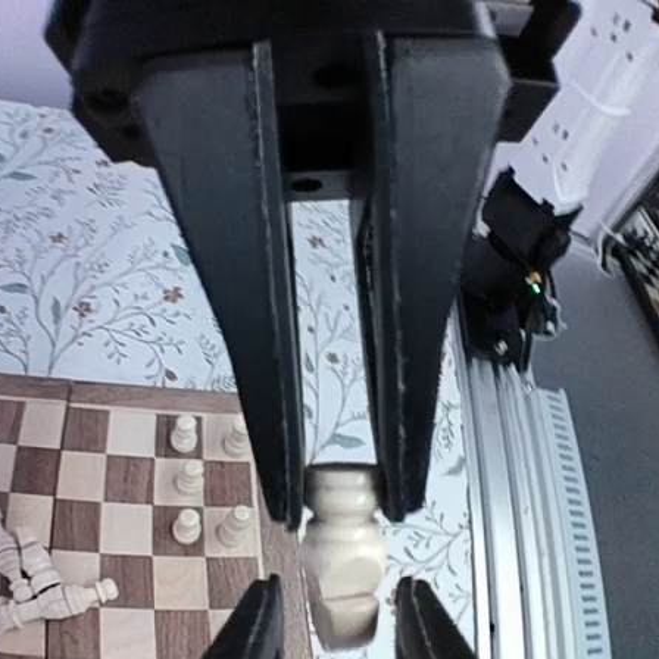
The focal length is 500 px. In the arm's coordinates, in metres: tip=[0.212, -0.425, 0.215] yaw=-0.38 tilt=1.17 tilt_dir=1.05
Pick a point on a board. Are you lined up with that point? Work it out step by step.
Board: at (75, 462)
Spot straight below the gripper: (340, 599)
Error right in the image ~ -0.105 m
Error up in the image ~ 0.097 m
Image right, in the arm's axes = (cos(yaw), sin(yaw)) = (cos(-0.38), sin(-0.38)) = (0.929, -0.371)
Image up, in the arm's axes = (-sin(yaw), cos(yaw)) = (0.371, 0.929)
Move = error right * image right + error up * image up = -0.105 * (0.929, -0.371) + 0.097 * (0.371, 0.929) = (-0.062, 0.129) m
Target = tip + move = (0.212, -0.425) + (-0.062, 0.129) = (0.150, -0.296) m
Length of the move = sqrt((-0.062)**2 + 0.129**2) = 0.143 m
Lined up (within 0.02 m)? 0.143 >= 0.02, so no
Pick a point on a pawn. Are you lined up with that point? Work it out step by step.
Pawn: at (184, 437)
Spot straight below the gripper: (340, 599)
Error right in the image ~ -0.043 m
Error up in the image ~ 0.123 m
Image right, in the arm's axes = (cos(yaw), sin(yaw)) = (cos(-0.38), sin(-0.38)) = (0.929, -0.371)
Image up, in the arm's axes = (-sin(yaw), cos(yaw)) = (0.371, 0.929)
Move = error right * image right + error up * image up = -0.043 * (0.929, -0.371) + 0.123 * (0.371, 0.929) = (0.006, 0.130) m
Target = tip + move = (0.212, -0.425) + (0.006, 0.130) = (0.218, -0.295) m
Length of the move = sqrt(0.006**2 + 0.130**2) = 0.130 m
Lined up (within 0.02 m)? 0.130 >= 0.02, so no
